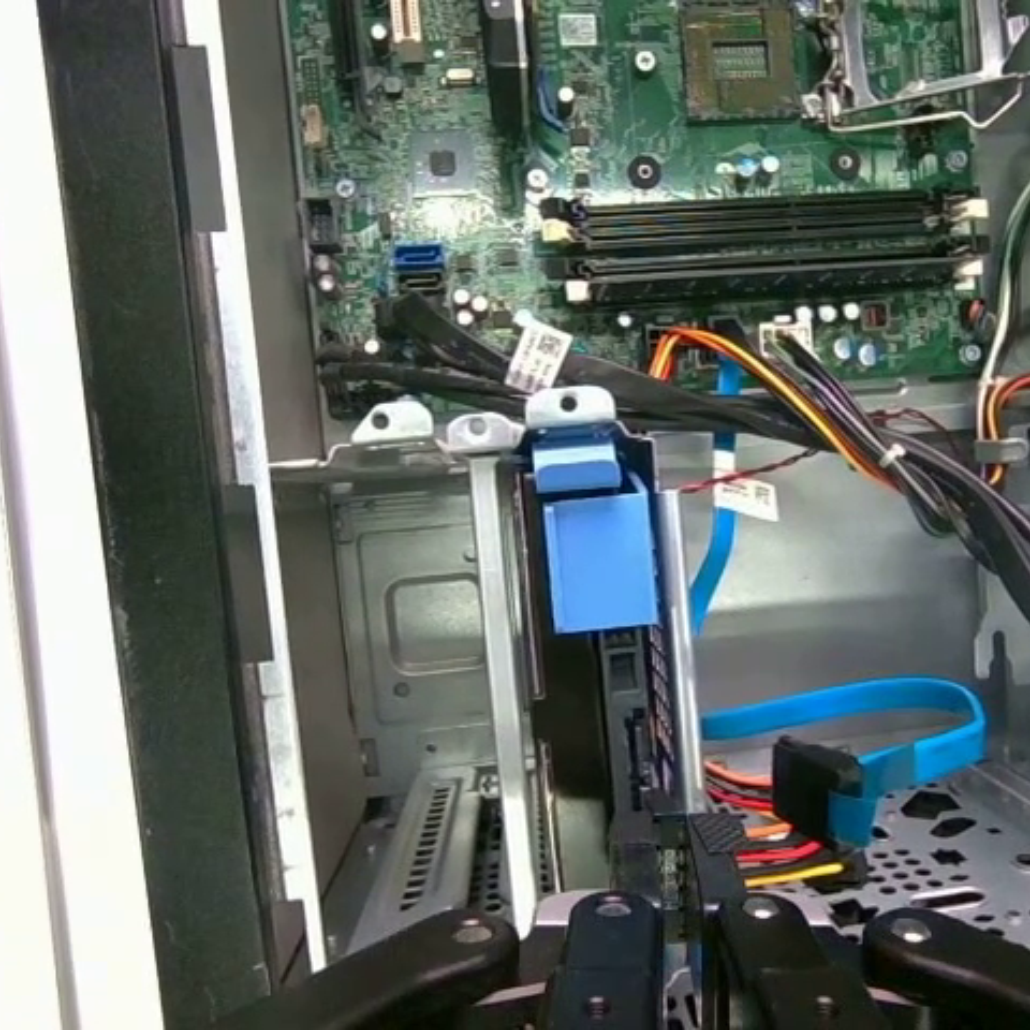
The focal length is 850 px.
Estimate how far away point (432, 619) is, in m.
0.319
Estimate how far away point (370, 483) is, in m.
0.314
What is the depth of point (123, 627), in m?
0.144
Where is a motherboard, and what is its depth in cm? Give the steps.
Location: (610, 172)
Edges: (303, 189), (973, 189)
Span in pixels = 973 - 303 = 670 px
True span ≈ 23.8 cm
Depth = focal length · true span / span in pixels = 850 · 23.8 / 670 = 30.2 cm
